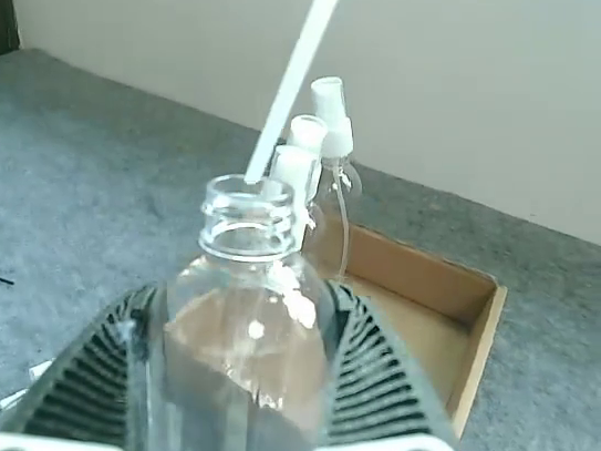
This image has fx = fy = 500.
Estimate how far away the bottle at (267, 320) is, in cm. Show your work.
Actual size ≈ 4.0 cm
Edges: (149, 318), (334, 322)
Size in pixels = sqrt((334 - 149)^2 + (322 - 318)^2) = 185 px
Depth = focal length * actual size / size in pixels = 500 * 4.0 / 185 = 10.8 cm
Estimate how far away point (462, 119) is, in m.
0.444
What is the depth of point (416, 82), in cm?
45.1
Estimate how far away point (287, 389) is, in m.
0.103
